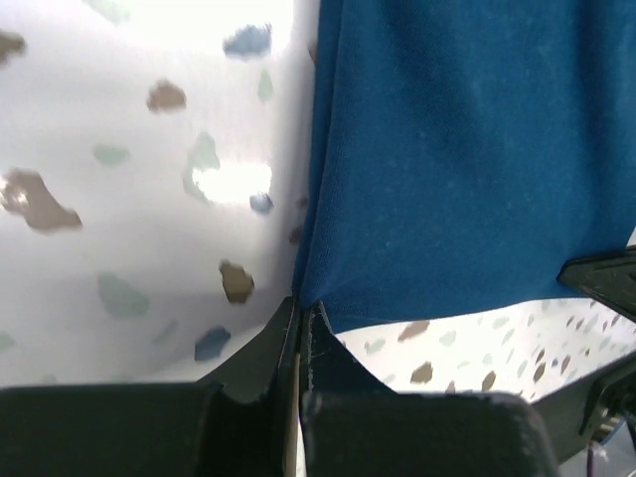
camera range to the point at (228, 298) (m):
0.139
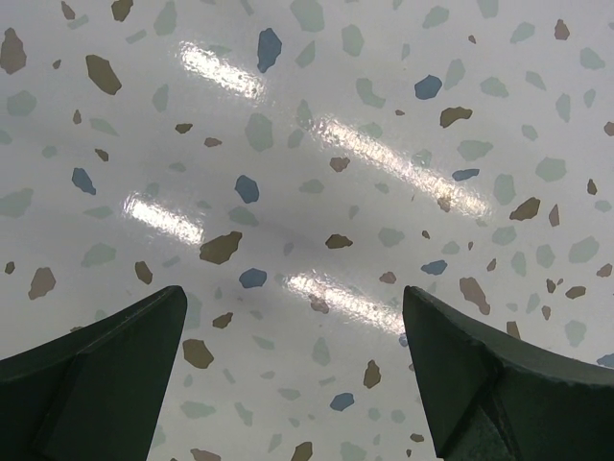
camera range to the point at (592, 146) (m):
0.221
